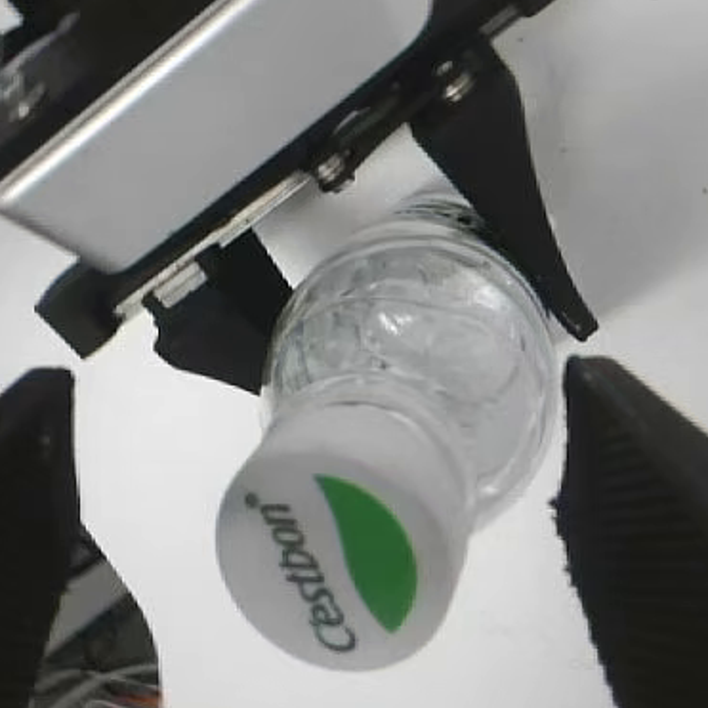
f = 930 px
Q: For my lab report, what is the width of the bottle? Roughly is fine.
A: around 2 inches
Q: Range to the bottle? Roughly is fine.
A: around 6 inches
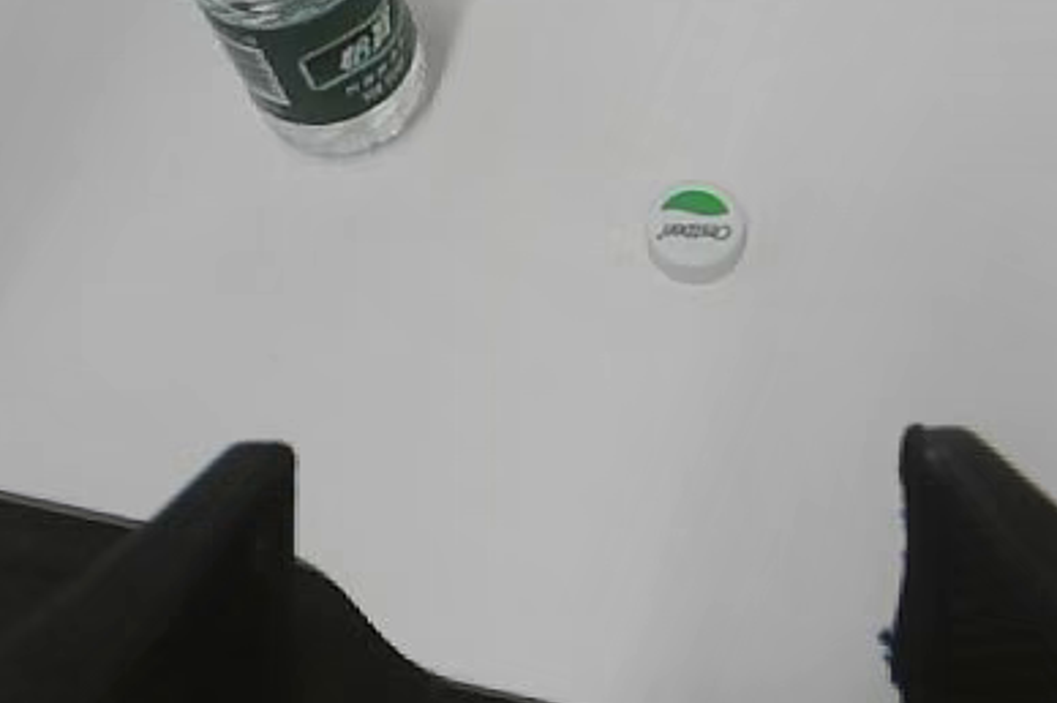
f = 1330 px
Q: Range to the white cap? Roughly is fine.
A: around 17 inches
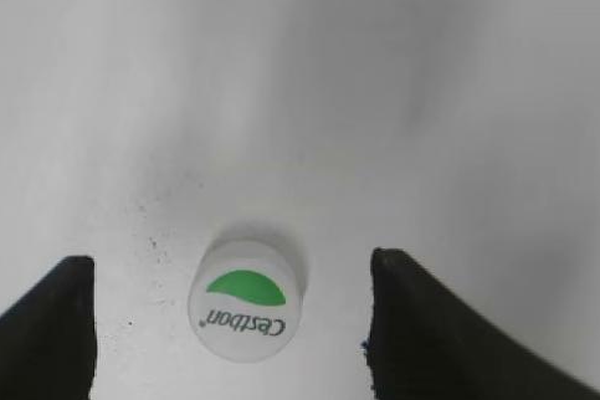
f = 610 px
Q: Range to the white cap? Roughly is fine.
A: around 6 inches
